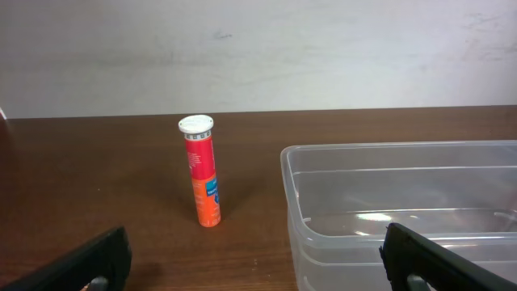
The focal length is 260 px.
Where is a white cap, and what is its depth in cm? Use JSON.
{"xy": [195, 124], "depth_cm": 26.3}
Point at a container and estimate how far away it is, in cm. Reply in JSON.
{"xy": [437, 187], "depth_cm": 33.2}
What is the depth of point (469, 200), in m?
0.345
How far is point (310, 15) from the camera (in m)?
0.540
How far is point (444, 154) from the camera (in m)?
0.308
